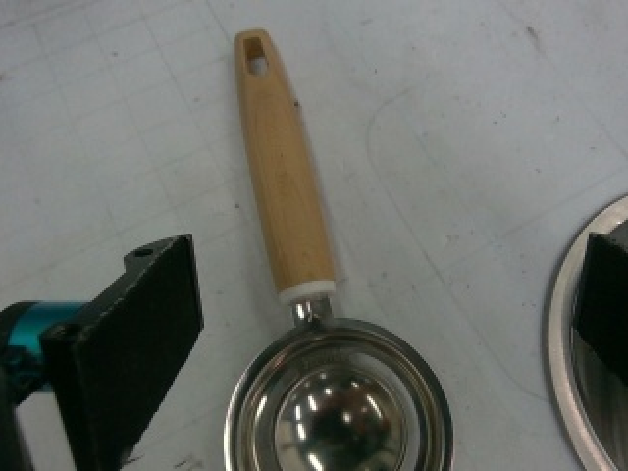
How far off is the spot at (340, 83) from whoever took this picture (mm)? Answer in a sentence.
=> Measured from the camera, the spot at (340, 83) is 192 mm away.
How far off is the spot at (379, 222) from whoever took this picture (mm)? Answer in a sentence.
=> Measured from the camera, the spot at (379, 222) is 171 mm away.
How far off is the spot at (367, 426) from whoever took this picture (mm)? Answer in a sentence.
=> Measured from the camera, the spot at (367, 426) is 140 mm away.
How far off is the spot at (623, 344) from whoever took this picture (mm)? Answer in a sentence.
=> Measured from the camera, the spot at (623, 344) is 78 mm away.
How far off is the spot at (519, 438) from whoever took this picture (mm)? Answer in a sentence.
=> Measured from the camera, the spot at (519, 438) is 144 mm away.
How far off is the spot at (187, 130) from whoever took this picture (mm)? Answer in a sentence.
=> Measured from the camera, the spot at (187, 130) is 189 mm away.
